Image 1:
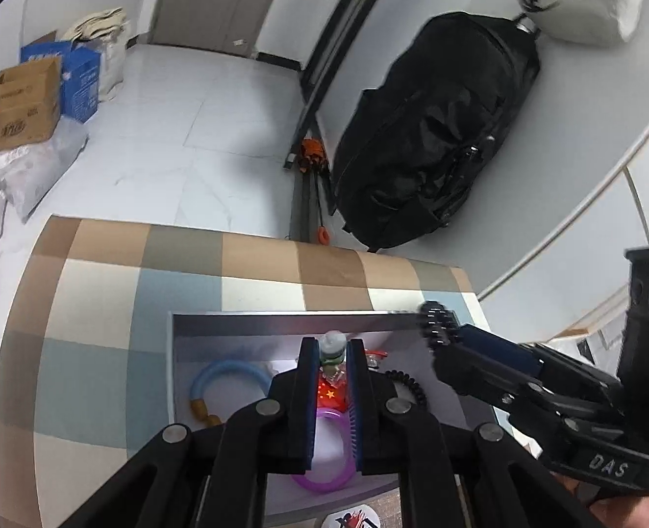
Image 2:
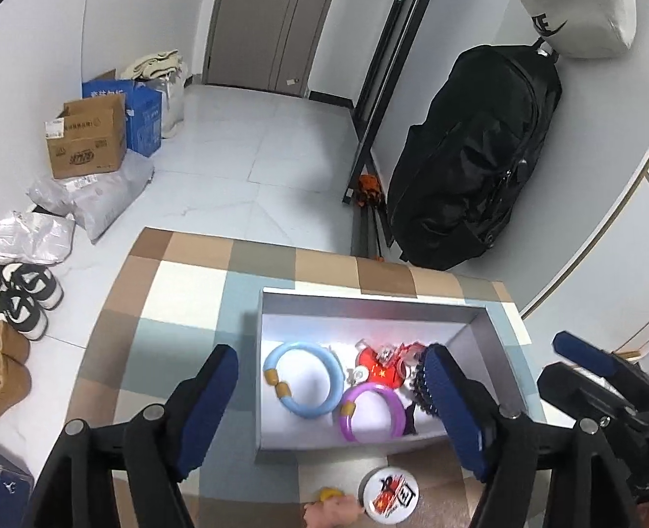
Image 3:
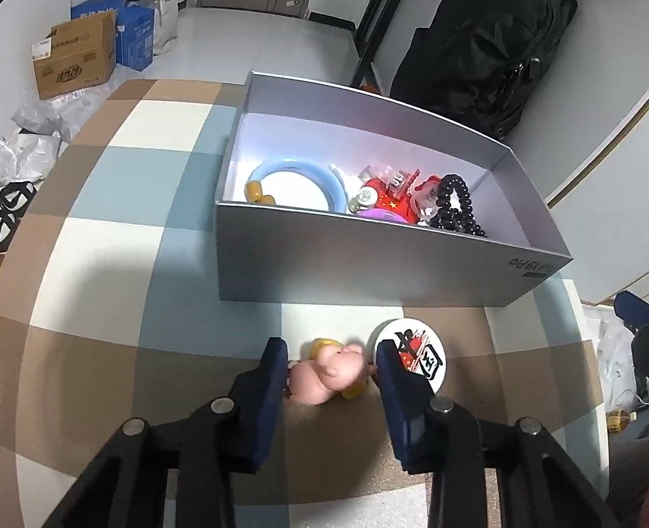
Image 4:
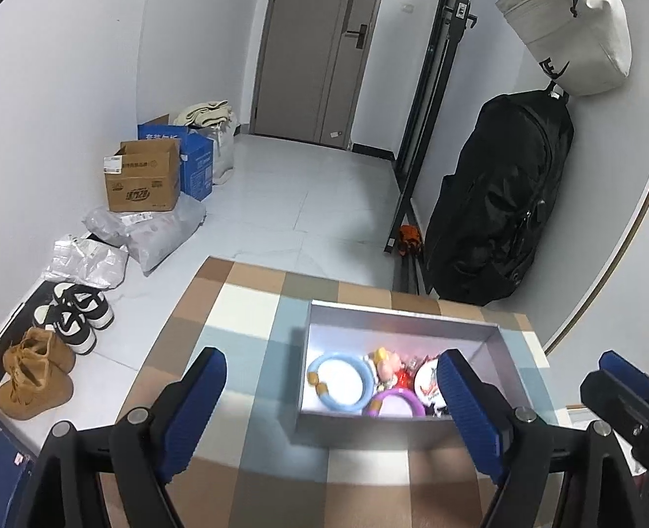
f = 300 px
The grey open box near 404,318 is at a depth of 24 cm.
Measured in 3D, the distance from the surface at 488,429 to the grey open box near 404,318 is 18 cm.
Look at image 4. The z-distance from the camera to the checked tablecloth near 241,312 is 29 cm.
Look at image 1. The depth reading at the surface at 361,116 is 53 cm.
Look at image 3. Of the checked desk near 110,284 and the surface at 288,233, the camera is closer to the surface at 288,233.
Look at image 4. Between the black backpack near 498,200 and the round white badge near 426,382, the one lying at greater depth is the black backpack.
